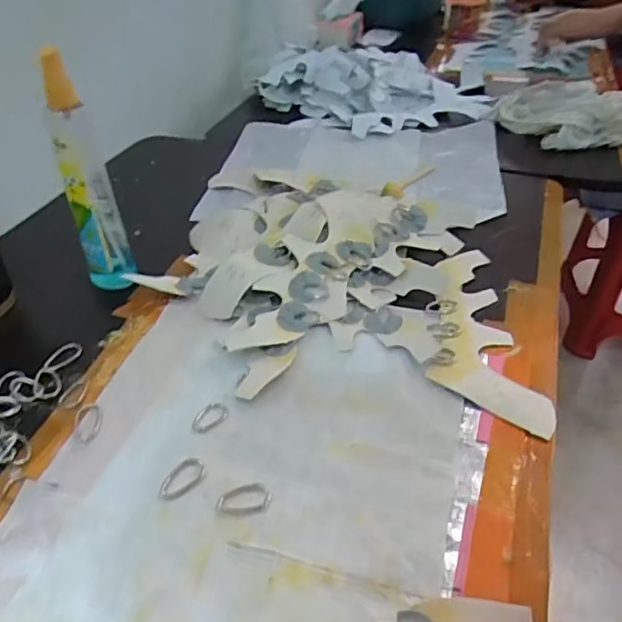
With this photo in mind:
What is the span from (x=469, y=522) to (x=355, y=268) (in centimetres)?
26.2

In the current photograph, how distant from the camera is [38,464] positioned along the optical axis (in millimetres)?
397

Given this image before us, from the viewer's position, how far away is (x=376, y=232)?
58.2cm

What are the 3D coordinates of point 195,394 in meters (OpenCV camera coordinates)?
(-0.089, 0.064, 0.437)

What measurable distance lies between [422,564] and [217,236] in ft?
1.262

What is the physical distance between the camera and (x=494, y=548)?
340 millimetres

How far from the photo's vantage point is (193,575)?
32.5cm

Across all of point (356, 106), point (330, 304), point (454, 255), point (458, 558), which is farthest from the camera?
point (356, 106)

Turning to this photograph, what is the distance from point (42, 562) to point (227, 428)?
0.141 metres

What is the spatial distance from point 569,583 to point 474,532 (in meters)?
0.902

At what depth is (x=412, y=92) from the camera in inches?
38.69

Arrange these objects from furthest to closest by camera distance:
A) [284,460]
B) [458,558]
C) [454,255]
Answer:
[454,255] > [284,460] > [458,558]

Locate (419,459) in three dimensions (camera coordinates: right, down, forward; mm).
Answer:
(74, 102, 392)

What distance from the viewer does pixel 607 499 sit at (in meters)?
1.192

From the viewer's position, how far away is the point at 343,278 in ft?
1.747

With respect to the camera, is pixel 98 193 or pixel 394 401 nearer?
pixel 394 401

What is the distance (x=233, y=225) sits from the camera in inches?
23.81

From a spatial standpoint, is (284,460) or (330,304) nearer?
(284,460)

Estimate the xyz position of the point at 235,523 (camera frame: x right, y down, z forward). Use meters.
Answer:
(-0.047, 0.133, 0.356)

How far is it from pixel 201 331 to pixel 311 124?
525 mm

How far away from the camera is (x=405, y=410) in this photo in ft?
1.398

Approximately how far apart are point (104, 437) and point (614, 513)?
112.6 centimetres

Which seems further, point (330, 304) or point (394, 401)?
point (330, 304)
